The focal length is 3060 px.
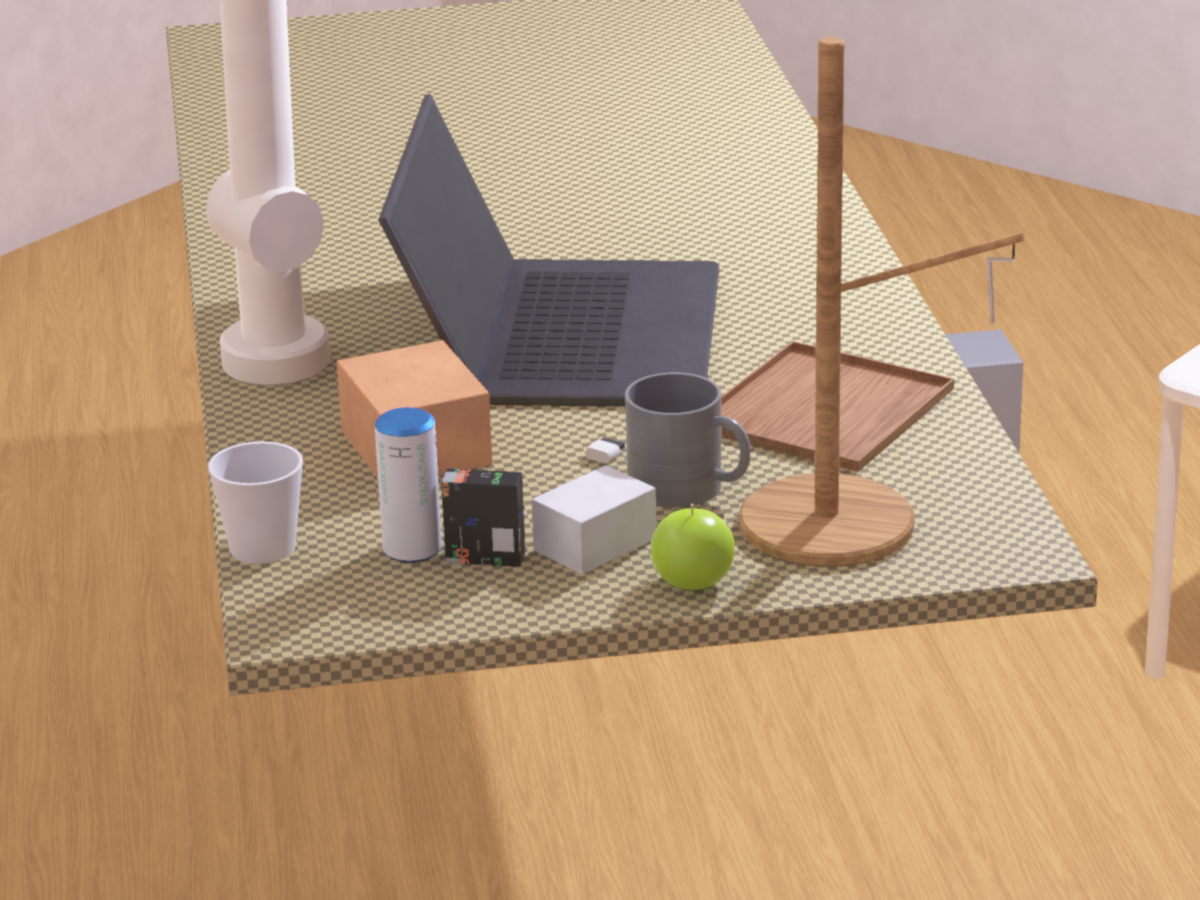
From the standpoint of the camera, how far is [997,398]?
4.493 meters

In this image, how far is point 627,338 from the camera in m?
3.133

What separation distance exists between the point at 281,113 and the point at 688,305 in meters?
0.492

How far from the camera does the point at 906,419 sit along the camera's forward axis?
2.953 metres

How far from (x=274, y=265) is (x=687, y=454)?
0.495 meters

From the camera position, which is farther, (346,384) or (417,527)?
(346,384)

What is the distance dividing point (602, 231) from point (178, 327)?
2.115 m

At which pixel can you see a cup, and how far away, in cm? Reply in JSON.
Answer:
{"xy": [258, 499], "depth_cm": 271.2}

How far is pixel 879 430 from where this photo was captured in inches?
116.24

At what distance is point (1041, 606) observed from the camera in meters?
2.695

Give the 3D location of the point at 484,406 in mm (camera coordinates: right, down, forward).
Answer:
(-109, -41, 2883)

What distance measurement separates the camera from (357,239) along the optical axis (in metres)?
3.411

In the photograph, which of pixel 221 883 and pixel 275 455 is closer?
pixel 275 455

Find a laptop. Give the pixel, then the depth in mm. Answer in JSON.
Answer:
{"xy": [536, 303], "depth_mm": 3216}

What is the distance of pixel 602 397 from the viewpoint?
3.015m

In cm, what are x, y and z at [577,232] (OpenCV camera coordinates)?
(-2.5, -24.3, 341.4)

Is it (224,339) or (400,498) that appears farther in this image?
(224,339)

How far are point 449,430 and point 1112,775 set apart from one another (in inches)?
58.99

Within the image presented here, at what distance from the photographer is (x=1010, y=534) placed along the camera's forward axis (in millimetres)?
2767
